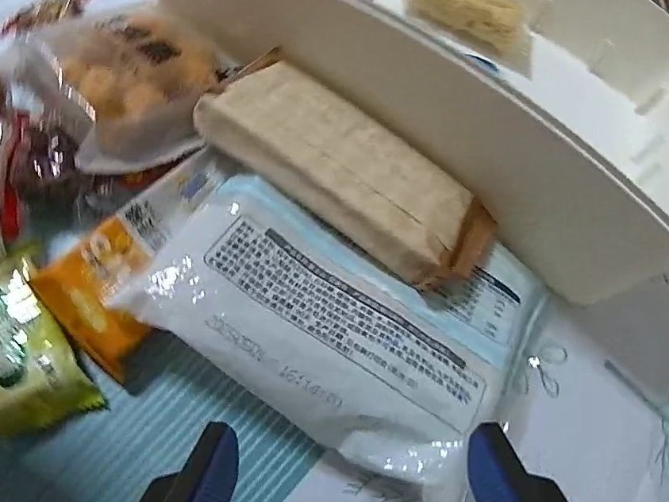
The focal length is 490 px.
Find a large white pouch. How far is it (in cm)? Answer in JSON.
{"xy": [344, 330], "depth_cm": 15.4}
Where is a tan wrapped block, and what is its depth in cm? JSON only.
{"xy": [344, 171], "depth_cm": 17.1}
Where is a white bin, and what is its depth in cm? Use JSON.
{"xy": [431, 92], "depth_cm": 17.0}
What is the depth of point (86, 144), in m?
0.152
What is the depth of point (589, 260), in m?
0.190
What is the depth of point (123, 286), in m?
0.151
